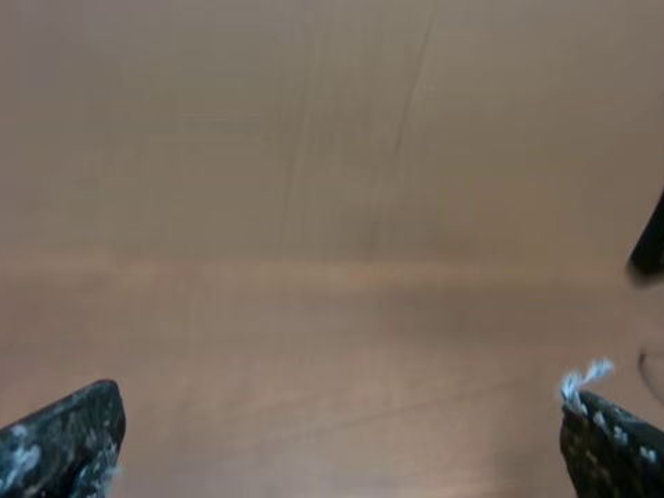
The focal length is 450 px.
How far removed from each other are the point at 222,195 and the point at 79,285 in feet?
0.656

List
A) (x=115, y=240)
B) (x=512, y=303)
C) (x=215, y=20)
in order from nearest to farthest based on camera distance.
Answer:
1. (x=215, y=20)
2. (x=115, y=240)
3. (x=512, y=303)

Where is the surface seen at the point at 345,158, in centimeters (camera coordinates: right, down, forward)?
(1.8, -12.4, 61.8)

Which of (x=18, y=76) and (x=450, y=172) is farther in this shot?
(x=450, y=172)

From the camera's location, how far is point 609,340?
23.65 inches

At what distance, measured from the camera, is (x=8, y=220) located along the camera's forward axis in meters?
0.558

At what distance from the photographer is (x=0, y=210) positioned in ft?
1.803

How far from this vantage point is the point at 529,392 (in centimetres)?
49.4

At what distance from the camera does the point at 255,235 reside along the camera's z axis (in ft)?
2.124

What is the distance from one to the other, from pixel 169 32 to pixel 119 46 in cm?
5.5

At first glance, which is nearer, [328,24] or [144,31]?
[144,31]

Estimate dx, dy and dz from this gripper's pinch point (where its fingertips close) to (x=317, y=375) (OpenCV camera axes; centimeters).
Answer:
(-1.8, 9.7, 37.1)

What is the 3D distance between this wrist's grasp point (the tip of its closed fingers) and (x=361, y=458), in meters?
0.333

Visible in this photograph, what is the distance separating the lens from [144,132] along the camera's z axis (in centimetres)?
54.2

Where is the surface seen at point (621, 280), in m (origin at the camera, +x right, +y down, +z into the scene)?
(0.512, 0.055, 0.769)

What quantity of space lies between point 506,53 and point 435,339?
0.393 metres

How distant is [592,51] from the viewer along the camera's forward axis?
0.621m

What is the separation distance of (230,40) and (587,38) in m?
0.484

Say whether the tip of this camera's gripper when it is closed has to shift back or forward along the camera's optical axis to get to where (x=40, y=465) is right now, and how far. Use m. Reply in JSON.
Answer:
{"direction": "back", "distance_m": 0.026}

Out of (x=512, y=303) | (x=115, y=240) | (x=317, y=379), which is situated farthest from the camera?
(x=512, y=303)

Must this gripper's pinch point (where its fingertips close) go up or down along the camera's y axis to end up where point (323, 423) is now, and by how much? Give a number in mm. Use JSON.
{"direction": "down", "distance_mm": 129}

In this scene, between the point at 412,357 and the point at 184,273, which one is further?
the point at 184,273

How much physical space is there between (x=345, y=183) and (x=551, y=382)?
1.202ft

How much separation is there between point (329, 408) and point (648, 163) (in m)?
0.707

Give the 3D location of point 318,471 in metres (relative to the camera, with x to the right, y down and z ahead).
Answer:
(-0.011, 0.186, 0.375)

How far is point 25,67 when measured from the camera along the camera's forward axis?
1.574ft

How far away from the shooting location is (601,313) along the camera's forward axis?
26.03 inches
